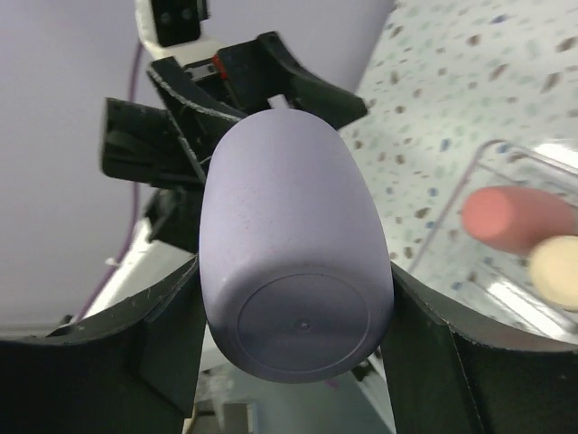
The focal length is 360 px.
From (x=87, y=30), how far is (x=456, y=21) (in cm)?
55.7

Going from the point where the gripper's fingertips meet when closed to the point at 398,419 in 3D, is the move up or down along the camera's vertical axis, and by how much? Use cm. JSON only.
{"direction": "down", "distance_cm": 4.2}

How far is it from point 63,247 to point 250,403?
55.2cm

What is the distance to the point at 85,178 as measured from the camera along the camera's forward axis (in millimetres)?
605

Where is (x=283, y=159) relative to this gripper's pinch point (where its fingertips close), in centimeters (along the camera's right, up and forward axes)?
(-0.3, 3.9, -3.2)

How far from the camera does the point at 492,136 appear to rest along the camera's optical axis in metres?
0.483

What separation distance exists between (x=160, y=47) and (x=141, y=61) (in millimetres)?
332

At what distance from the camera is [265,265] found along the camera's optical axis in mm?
90

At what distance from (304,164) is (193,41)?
232 millimetres

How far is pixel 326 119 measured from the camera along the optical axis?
0.929 ft

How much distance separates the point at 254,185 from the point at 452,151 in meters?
0.496

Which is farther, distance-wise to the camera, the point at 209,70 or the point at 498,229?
the point at 498,229

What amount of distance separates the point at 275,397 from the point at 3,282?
58.8 centimetres

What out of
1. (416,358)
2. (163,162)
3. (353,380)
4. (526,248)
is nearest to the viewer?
(416,358)

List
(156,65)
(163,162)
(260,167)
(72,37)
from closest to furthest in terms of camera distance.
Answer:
(260,167)
(156,65)
(163,162)
(72,37)

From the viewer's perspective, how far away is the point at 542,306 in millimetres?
410

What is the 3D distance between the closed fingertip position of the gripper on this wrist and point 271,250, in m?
0.060

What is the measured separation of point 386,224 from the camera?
61.7 cm

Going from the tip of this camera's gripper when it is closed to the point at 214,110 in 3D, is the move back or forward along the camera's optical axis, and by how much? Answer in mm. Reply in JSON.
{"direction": "forward", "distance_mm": 85}

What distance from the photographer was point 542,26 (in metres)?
0.450

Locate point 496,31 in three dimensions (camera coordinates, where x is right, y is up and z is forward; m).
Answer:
(0.284, 0.271, 0.498)

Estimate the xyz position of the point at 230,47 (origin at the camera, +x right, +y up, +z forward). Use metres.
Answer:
(-0.053, 0.143, 0.289)

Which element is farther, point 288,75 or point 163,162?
point 163,162

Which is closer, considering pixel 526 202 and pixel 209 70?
pixel 209 70

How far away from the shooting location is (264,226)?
9.7 cm

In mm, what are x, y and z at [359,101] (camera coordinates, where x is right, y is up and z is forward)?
(46, 86, 253)

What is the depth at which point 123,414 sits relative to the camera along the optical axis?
0.234 ft
